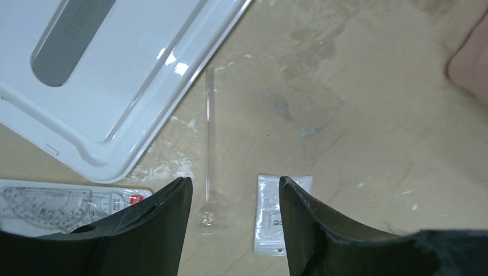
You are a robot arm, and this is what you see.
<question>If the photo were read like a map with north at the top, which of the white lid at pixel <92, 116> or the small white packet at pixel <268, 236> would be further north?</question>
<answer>The white lid.</answer>
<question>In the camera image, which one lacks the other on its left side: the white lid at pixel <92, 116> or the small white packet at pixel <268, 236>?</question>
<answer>The white lid.</answer>
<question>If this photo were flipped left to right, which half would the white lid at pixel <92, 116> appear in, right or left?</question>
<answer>Right.</answer>
